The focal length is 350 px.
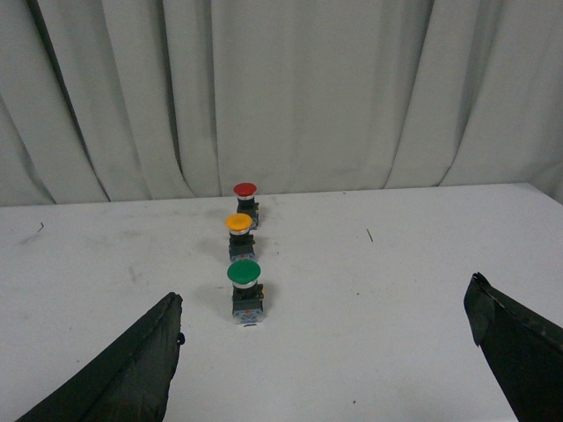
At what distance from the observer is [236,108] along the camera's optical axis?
23.38 inches

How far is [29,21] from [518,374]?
0.71 metres

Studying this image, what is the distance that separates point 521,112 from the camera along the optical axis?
0.62 metres

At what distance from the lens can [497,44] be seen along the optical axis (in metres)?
0.55

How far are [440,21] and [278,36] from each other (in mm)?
244

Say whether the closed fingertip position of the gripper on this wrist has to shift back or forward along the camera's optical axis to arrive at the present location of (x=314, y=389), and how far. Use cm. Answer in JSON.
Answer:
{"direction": "forward", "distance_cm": 25.3}

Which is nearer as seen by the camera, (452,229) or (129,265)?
(129,265)

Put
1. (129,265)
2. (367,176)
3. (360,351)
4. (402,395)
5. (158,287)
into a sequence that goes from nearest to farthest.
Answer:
1. (402,395)
2. (360,351)
3. (158,287)
4. (129,265)
5. (367,176)

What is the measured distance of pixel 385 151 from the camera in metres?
0.66

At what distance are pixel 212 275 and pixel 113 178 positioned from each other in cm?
32.1

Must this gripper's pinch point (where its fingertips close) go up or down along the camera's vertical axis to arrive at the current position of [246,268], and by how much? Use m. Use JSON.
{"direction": "down", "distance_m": 0.039}

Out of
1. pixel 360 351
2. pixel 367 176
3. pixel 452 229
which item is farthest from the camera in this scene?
pixel 367 176

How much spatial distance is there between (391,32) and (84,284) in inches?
23.47

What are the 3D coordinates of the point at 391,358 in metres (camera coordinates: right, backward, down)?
(0.121, -0.382, 0.157)

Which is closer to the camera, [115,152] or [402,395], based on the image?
[402,395]

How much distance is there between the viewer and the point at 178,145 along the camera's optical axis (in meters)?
0.65

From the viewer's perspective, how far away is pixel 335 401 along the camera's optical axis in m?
0.34

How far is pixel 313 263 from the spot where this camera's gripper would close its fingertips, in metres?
0.43

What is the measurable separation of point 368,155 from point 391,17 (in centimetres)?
23.4

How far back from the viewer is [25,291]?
0.49 metres

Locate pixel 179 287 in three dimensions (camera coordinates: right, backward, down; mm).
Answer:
(-143, -490, 102)

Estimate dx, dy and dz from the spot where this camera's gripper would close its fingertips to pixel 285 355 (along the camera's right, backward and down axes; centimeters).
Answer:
(-0.4, -28.9, 13.4)

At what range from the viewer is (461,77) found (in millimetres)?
579

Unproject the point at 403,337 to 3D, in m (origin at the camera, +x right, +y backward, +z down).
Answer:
(0.141, -0.406, 0.142)

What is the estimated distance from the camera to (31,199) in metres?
0.70

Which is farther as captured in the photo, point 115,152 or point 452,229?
point 115,152
